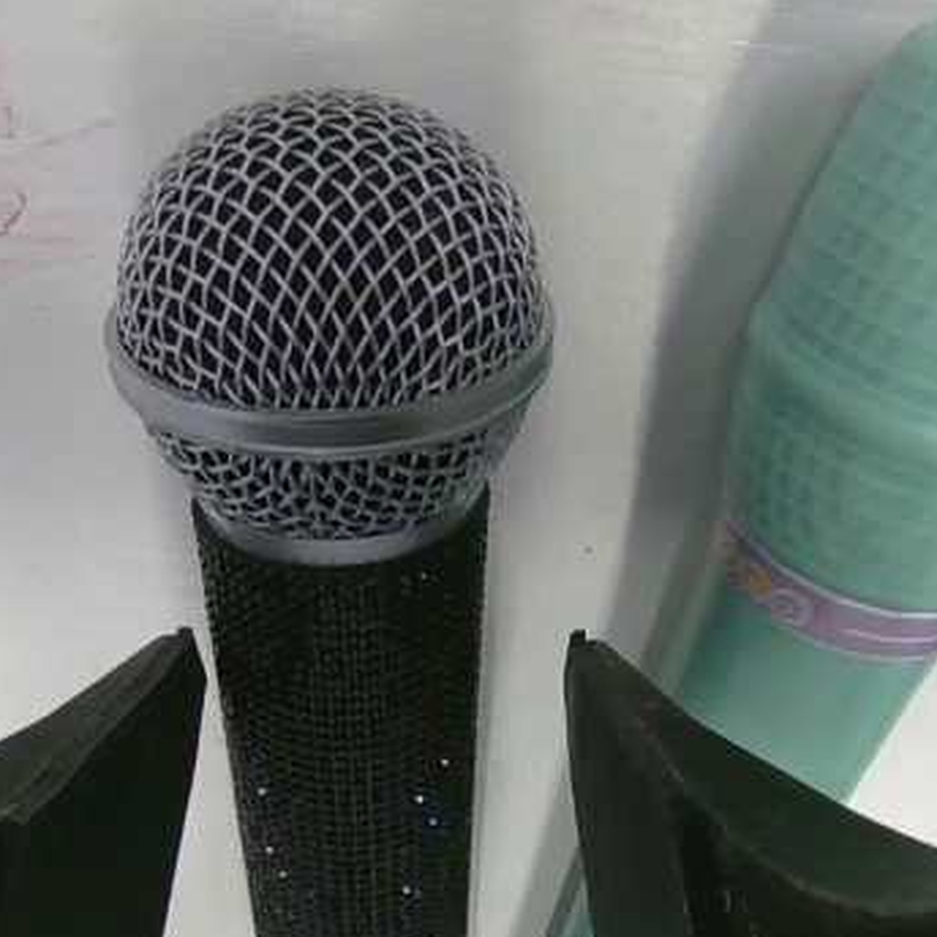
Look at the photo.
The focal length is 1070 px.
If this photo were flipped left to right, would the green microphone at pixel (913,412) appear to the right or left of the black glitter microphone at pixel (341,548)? left
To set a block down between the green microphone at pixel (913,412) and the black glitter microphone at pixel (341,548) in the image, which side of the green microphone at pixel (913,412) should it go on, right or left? left
